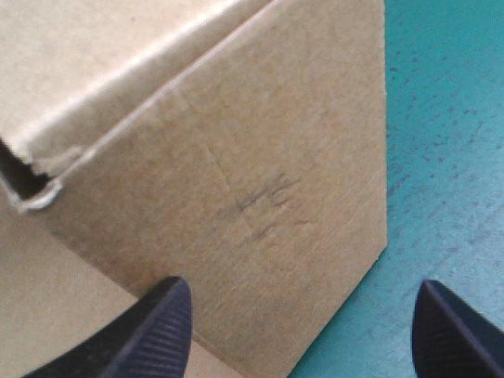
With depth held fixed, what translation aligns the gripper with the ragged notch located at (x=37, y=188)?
0.046 m to the left; 0.045 m up
